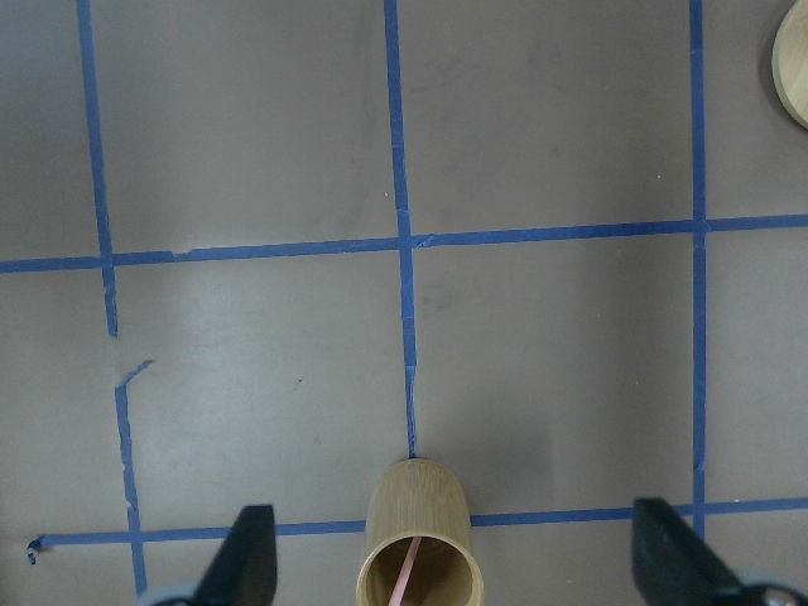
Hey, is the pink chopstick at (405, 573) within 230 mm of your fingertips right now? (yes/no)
no

